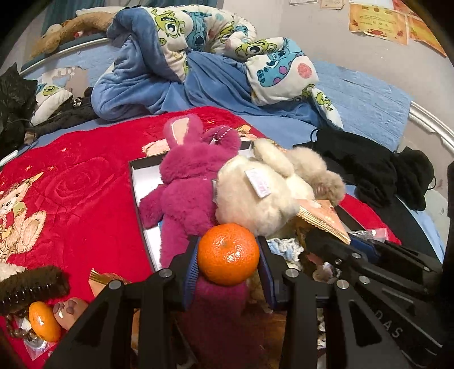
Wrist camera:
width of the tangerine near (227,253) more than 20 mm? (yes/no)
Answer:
Yes.
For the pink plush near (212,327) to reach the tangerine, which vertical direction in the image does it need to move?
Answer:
Up.
